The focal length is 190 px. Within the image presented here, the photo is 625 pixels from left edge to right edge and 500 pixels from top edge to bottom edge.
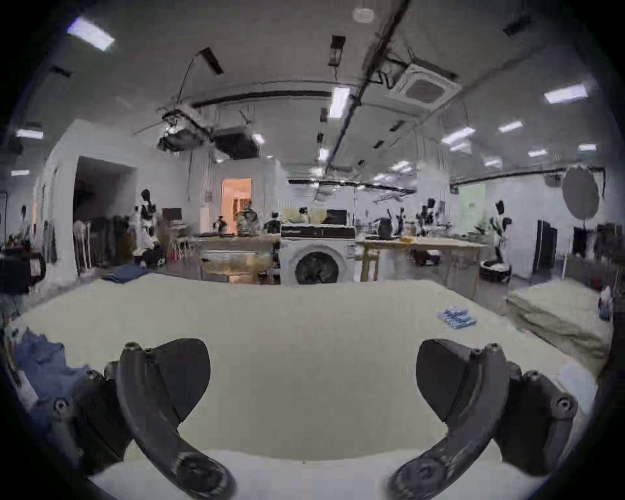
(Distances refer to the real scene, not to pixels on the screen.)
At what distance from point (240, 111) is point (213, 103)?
3187 mm

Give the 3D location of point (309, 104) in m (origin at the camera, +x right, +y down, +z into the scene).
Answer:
(-0.097, -5.281, 5.354)

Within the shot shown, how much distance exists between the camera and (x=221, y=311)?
60.1 cm

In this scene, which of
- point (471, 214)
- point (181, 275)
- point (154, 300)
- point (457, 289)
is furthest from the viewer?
point (471, 214)

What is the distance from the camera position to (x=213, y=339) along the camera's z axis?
0.43 metres

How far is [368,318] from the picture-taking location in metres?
0.59

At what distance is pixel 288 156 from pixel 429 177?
241.62 inches

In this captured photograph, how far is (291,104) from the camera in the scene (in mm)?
5317

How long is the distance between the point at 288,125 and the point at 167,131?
15.962 ft

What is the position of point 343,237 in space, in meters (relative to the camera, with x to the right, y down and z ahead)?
(0.241, -0.096, 1.433)

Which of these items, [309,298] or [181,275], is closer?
[309,298]

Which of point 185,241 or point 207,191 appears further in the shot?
point 207,191

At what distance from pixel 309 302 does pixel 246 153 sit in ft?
20.64

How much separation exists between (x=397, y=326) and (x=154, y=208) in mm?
4367

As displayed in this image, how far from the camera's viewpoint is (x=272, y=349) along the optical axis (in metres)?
0.43

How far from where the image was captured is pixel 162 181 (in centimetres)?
408.8

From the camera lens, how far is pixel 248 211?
65.06 inches

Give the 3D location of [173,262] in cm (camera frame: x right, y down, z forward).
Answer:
(-313.0, 27.4, 340.8)

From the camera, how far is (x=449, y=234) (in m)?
3.91

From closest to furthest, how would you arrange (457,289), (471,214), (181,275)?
1. (457,289)
2. (181,275)
3. (471,214)

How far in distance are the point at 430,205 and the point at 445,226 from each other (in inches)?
24.37

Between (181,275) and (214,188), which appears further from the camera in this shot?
(214,188)

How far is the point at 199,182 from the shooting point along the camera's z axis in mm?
5188
